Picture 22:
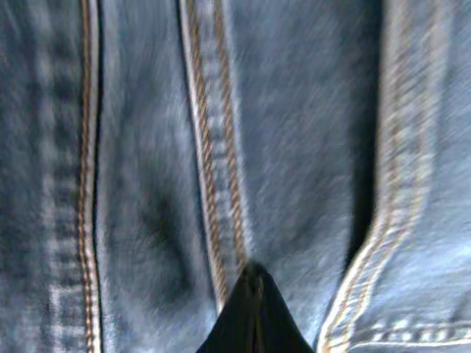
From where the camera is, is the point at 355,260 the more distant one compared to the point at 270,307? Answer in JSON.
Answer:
{"estimate": true}
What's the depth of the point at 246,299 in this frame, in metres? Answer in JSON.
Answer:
{"estimate_m": 0.075}
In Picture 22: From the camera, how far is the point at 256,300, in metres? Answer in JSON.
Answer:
{"estimate_m": 0.074}
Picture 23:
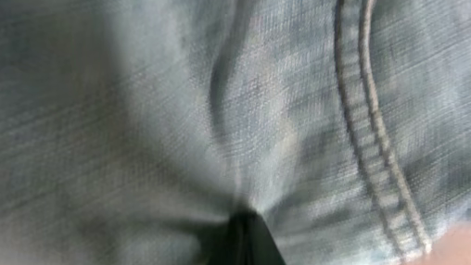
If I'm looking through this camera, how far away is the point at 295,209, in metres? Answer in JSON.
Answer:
{"estimate_m": 0.107}
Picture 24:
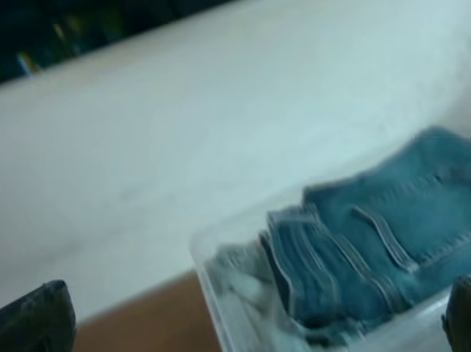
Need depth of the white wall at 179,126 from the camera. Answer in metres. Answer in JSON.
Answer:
{"estimate_m": 0.622}
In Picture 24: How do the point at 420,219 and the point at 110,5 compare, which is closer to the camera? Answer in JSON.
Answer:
{"estimate": "point at 420,219"}
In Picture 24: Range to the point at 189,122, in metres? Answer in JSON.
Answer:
{"estimate_m": 0.623}
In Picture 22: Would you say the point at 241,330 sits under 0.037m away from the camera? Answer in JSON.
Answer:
{"estimate": false}
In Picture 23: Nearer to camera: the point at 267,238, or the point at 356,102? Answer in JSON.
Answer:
{"estimate": "point at 267,238"}
